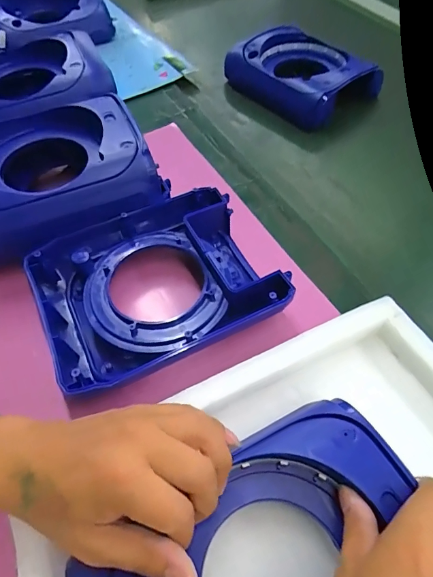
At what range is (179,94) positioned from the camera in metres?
0.70

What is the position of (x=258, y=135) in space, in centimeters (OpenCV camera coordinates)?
(6.8, -25.0, 63.8)

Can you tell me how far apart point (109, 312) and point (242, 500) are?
0.654 ft

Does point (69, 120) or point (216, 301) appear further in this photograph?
point (69, 120)

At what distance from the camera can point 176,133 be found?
0.61 metres

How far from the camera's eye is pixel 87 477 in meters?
0.22

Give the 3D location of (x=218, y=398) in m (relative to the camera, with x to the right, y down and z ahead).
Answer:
(0.001, 0.090, 0.319)

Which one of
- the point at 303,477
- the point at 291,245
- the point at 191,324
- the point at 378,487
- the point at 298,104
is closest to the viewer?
the point at 378,487

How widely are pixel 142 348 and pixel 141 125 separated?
1.509 feet

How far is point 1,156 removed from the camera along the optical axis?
45.7cm

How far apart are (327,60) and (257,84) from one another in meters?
0.16

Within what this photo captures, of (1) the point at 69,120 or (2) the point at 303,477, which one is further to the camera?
(1) the point at 69,120

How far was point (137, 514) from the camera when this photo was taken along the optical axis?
0.21m

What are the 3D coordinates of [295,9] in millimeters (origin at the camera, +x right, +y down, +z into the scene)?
(242, -853, 1191)

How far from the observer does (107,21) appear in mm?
775

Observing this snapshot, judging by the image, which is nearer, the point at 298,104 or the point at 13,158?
the point at 13,158

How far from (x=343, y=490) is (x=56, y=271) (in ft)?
1.08

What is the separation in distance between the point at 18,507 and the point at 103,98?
1.430ft

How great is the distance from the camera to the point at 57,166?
0.51 metres

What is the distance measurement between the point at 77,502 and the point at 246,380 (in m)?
0.15

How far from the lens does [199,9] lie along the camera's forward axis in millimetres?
968

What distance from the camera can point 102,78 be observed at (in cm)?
53.0

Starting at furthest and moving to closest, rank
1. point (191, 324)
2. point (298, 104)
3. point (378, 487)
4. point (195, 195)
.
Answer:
1. point (298, 104)
2. point (195, 195)
3. point (191, 324)
4. point (378, 487)
